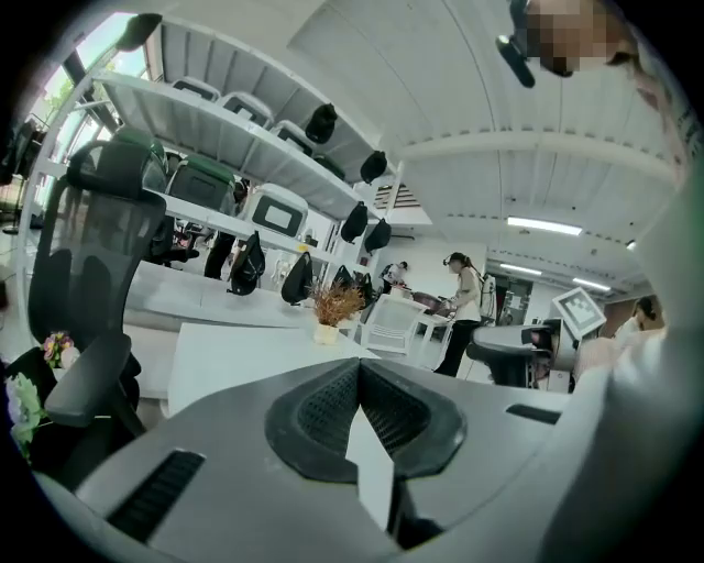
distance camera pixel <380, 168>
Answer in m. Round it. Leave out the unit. 1.0
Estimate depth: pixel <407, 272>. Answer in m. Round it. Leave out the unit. 4.7
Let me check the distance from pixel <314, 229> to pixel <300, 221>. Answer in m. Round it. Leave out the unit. 3.0
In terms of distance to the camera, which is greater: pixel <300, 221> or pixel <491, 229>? pixel <491, 229>
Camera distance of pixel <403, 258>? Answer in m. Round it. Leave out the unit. 4.8
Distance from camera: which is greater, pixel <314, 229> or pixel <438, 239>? pixel <438, 239>
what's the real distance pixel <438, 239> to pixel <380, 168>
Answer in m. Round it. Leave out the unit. 4.0
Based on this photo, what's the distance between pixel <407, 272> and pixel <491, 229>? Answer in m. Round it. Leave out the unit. 2.4
